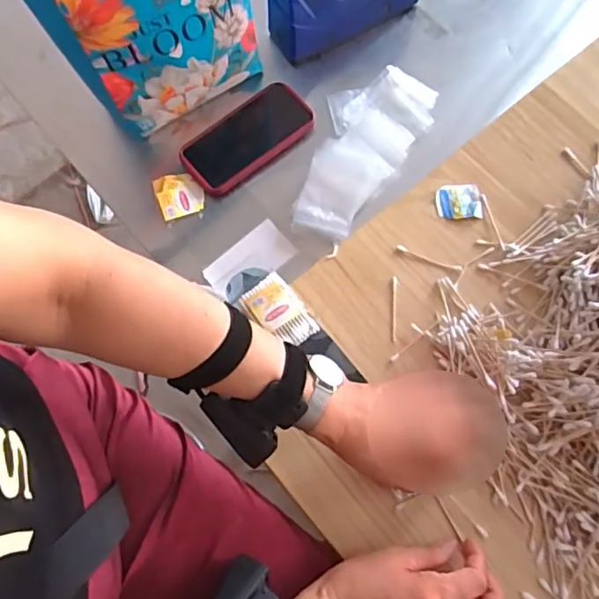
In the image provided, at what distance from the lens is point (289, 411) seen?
41.0 centimetres

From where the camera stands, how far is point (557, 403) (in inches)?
19.58

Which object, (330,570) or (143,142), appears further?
(143,142)

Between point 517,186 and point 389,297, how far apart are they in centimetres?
20.4

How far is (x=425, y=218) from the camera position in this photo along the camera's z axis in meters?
0.61

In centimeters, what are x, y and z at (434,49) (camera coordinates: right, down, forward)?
(19.0, -35.0, 77.0)

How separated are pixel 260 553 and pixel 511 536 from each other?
230mm

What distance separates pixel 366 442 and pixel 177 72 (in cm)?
48.5

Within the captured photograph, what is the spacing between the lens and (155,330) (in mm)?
370

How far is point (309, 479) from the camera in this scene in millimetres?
508

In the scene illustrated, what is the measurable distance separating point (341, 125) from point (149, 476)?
485 mm

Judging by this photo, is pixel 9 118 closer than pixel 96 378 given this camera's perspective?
No

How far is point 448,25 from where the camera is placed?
0.79m

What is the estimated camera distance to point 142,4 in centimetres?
56.3

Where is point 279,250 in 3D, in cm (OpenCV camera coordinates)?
(-2.4, -5.9, 66.3)

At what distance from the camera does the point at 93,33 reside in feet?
1.86

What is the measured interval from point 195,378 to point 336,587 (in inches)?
7.79

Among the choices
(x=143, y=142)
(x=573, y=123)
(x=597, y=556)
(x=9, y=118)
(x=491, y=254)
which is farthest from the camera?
(x=9, y=118)

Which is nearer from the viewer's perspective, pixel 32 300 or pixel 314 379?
pixel 32 300

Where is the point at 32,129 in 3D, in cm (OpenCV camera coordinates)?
(-63.7, -40.6, 130.8)

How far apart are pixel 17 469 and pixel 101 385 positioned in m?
0.24

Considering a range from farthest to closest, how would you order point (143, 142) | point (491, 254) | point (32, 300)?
point (143, 142), point (491, 254), point (32, 300)

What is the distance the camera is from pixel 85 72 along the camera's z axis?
62.2 cm
